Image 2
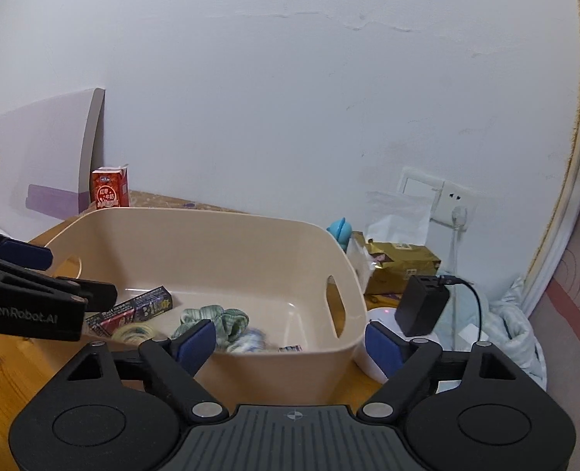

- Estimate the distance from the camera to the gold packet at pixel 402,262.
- Approximately 41.5 cm.
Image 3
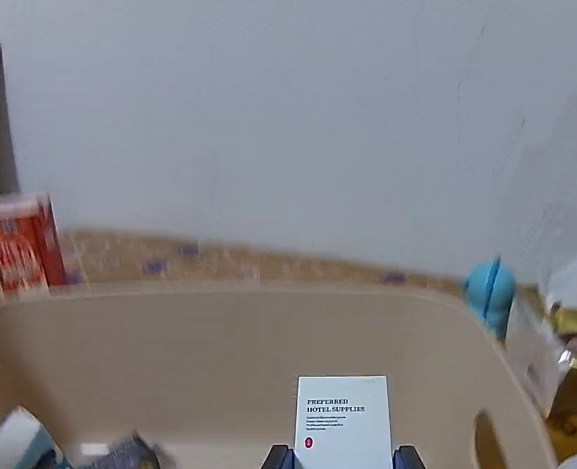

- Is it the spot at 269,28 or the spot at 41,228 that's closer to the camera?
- The spot at 41,228.
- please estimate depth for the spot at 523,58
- Approximately 45.0 cm.
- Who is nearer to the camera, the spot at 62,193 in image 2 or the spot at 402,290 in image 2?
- The spot at 402,290 in image 2.
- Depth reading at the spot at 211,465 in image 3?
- Approximately 30.5 cm.
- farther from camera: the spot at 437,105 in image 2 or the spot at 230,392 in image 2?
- The spot at 437,105 in image 2.
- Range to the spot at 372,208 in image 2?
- Approximately 44.7 cm.
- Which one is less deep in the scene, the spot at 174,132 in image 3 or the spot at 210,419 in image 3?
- The spot at 210,419 in image 3.
